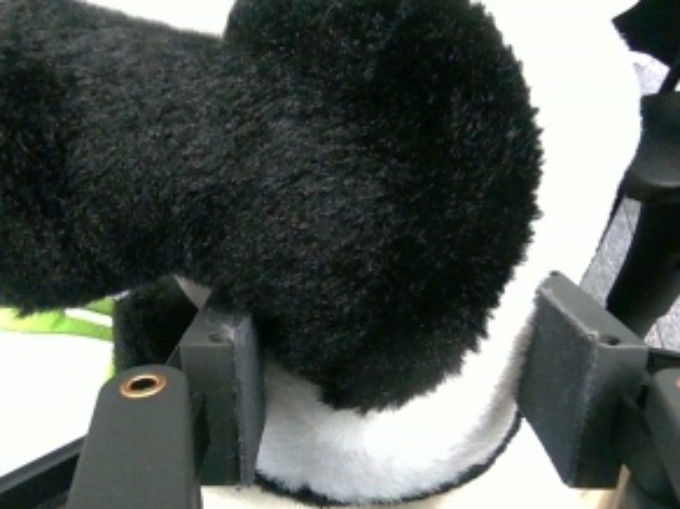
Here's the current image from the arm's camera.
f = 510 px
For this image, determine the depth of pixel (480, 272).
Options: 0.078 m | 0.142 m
0.078 m
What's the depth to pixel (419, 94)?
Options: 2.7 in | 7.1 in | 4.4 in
2.7 in
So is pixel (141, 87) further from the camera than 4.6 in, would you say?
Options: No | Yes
No
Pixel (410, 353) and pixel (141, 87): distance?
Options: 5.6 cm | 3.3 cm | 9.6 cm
5.6 cm
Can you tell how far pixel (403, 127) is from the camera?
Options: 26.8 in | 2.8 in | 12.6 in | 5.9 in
2.8 in
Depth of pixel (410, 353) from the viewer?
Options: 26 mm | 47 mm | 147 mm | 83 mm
83 mm
